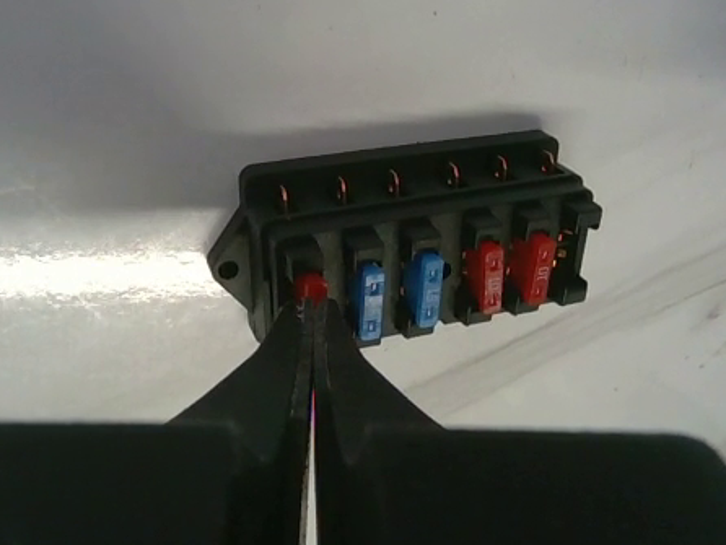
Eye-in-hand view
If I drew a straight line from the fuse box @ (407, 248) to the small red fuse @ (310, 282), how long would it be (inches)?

Best guess: 1.0 inches.

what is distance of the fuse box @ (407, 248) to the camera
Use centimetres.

The camera is 15.8 centimetres from the fuse box @ (407, 248).

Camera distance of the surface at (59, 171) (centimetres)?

Roughly 14.7 centimetres.

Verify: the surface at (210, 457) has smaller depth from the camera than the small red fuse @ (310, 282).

yes

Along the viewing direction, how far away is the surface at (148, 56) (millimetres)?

About 142 millimetres.

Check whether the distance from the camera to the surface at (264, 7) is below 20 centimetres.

yes

